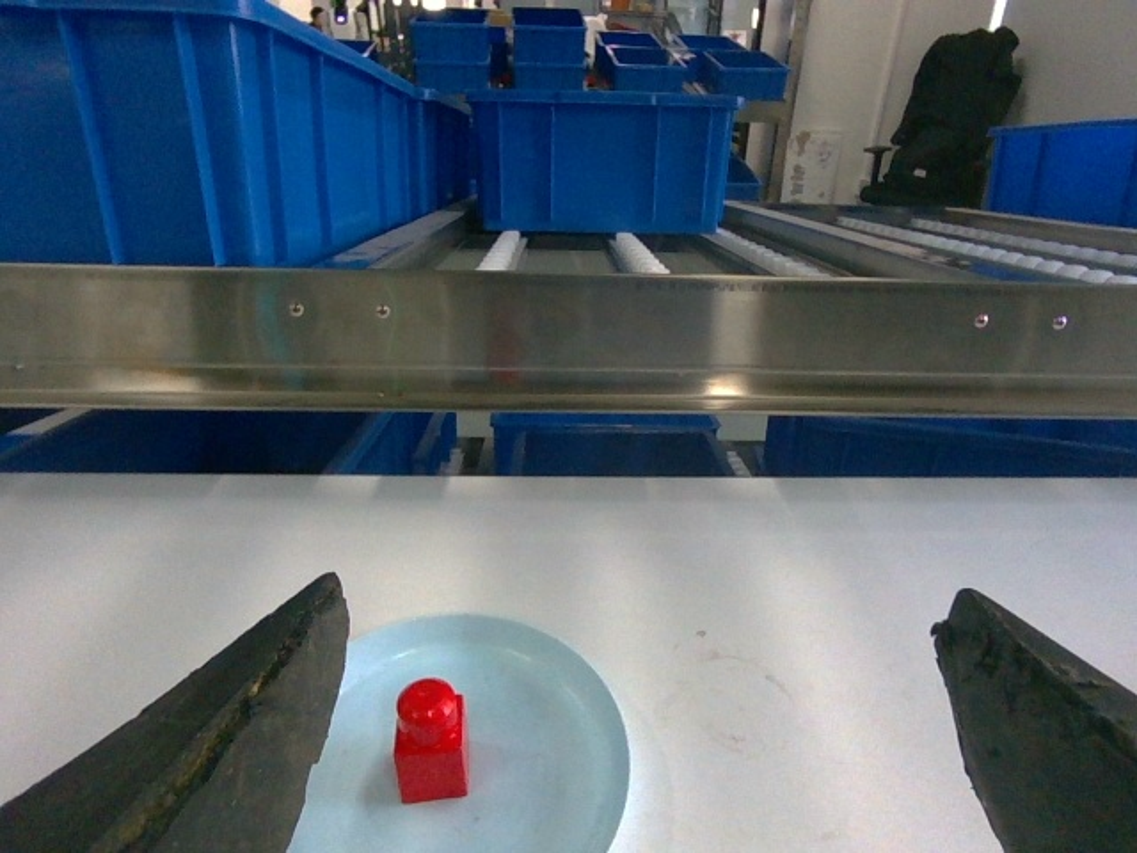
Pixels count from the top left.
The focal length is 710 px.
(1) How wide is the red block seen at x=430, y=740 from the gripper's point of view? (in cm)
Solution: 3.1 cm.
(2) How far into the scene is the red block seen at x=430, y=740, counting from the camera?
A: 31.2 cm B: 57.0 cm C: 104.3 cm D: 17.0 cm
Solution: A
